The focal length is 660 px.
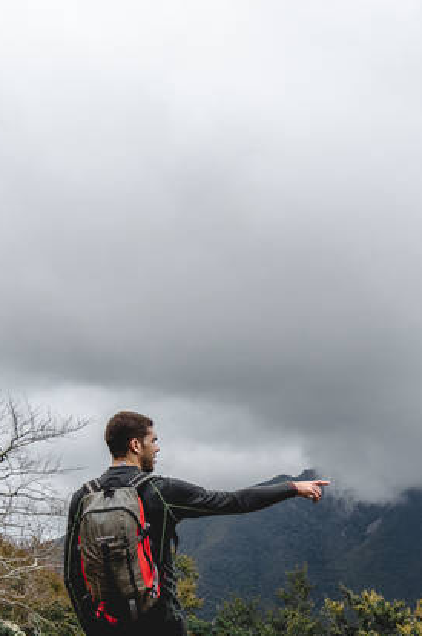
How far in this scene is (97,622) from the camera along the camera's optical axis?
3.30m

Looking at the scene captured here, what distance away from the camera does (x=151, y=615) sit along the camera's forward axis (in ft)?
10.8

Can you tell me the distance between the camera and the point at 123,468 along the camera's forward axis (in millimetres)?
3600

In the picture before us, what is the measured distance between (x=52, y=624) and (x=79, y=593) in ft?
38.5

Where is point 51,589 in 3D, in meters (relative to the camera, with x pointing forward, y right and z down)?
(16.10, -4.25, 7.37)

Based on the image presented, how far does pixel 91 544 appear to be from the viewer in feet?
10.6

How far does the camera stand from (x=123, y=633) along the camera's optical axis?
3.28 metres

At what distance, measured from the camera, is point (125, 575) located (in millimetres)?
3163

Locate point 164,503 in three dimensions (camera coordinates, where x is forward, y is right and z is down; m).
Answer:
(3.36, -0.25, 1.03)

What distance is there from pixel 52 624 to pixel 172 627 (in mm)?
11831

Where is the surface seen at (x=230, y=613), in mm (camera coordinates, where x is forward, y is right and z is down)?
(16632, 565, 8197)

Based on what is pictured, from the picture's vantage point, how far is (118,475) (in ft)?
11.5

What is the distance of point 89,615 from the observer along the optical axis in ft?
10.9

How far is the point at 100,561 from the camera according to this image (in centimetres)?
320

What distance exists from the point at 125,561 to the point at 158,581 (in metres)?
0.27
